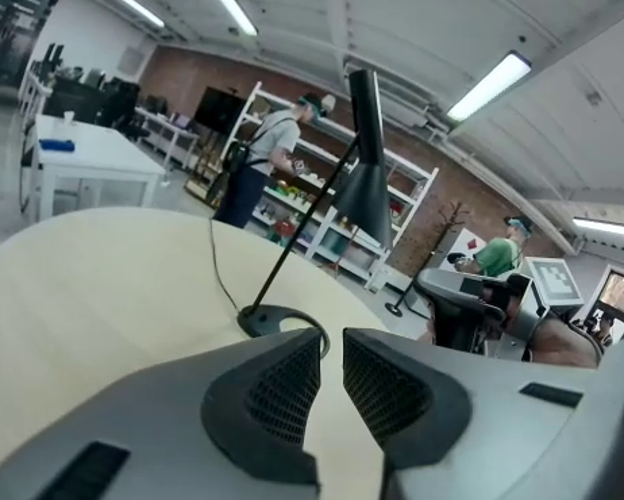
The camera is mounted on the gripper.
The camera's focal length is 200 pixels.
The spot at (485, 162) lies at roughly 2.5 m from the camera.
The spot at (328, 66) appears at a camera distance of 2.6 m.
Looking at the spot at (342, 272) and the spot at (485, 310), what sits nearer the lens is the spot at (485, 310).
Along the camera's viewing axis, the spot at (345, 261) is 3.0 m out.
